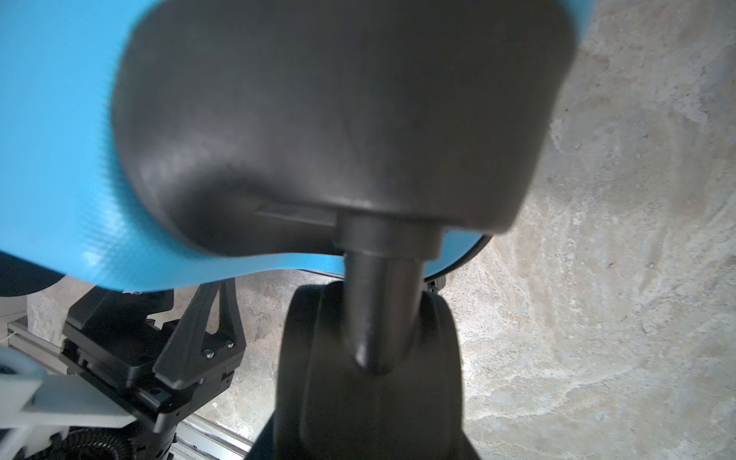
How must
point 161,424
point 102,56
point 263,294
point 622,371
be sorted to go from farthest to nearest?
point 263,294, point 622,371, point 161,424, point 102,56

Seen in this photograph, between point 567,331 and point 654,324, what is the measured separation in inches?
2.11

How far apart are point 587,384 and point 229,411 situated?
39.0cm

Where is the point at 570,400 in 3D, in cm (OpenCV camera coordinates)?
(17.8, 11.8, 21.1)

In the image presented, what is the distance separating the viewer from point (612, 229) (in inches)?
7.60

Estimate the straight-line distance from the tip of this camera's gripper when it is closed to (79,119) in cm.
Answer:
9.9

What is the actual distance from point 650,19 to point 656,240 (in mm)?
142

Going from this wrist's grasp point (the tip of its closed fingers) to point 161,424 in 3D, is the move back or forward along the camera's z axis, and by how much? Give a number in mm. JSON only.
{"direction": "forward", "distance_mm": 81}

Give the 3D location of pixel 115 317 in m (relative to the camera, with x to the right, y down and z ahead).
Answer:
(-0.184, 0.050, 0.198)

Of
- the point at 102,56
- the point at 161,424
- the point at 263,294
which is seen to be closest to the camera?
the point at 102,56

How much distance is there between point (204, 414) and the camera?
0.356 metres

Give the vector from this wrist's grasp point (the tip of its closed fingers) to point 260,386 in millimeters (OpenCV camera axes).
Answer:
(-114, 110, 223)

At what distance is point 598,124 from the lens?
190 mm

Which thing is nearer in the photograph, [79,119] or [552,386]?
[79,119]

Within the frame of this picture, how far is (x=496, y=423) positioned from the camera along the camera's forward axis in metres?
0.232

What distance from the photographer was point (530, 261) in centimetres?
21.2

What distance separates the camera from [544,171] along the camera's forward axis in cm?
20.4

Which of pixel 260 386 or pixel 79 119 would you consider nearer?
pixel 79 119

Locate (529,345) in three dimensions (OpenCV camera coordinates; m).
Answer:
(0.148, 0.078, 0.218)

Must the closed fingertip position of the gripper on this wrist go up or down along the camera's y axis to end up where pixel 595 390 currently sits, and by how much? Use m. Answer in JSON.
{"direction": "down", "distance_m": 0.056}

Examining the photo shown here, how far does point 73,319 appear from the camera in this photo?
18.3cm

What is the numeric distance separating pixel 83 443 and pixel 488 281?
31.8cm

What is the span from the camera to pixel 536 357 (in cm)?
21.7

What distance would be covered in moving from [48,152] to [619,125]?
0.960 feet

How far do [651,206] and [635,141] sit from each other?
0.045 metres

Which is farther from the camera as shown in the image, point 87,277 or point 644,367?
point 644,367

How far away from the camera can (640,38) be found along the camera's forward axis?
0.588 feet
